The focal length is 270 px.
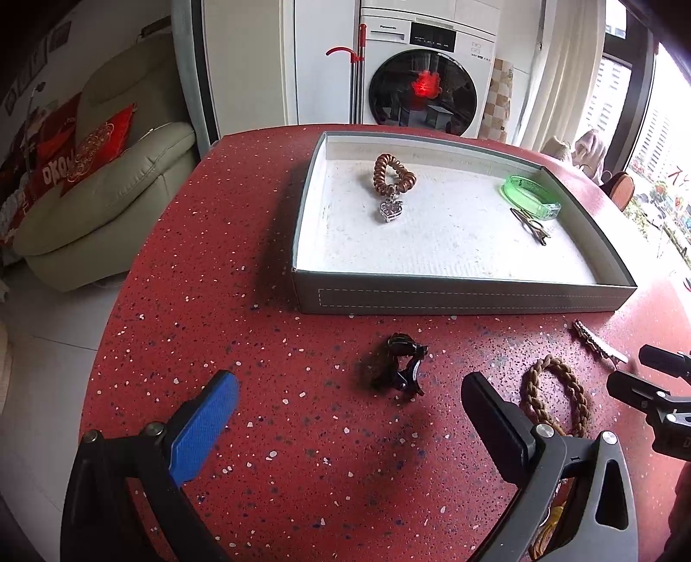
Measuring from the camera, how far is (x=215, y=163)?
29.0cm

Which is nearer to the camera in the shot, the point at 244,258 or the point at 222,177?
the point at 244,258

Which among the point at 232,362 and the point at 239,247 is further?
the point at 239,247

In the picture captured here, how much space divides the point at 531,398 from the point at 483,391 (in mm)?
62

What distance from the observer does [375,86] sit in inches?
33.71

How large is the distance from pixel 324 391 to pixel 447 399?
0.063 m

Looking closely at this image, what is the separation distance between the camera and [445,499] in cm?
9.3

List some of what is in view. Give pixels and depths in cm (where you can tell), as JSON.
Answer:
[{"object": "green bangle", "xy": [531, 197]}, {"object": "spiked silver hair clip", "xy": [598, 344]}, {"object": "grey tray", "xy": [467, 296], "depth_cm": 13.6}, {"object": "braided tan bracelet", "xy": [557, 396]}, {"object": "washing machine", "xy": [426, 74], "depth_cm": 79.4}, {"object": "heart charm", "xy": [391, 209], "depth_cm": 20.3}]

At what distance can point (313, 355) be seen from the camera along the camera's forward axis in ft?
0.457

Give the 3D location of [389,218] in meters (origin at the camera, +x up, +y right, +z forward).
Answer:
(0.060, 0.032, 0.199)

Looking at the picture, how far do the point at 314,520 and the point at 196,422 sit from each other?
0.232ft

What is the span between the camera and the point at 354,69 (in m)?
0.673

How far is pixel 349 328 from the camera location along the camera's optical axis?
149 mm

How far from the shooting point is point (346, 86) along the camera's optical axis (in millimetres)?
882

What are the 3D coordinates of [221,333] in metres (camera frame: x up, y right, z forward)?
(-0.023, -0.076, 0.146)

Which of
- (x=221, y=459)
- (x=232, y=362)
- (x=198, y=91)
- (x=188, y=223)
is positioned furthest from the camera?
(x=198, y=91)

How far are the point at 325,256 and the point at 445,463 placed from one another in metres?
0.146

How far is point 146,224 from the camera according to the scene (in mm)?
640
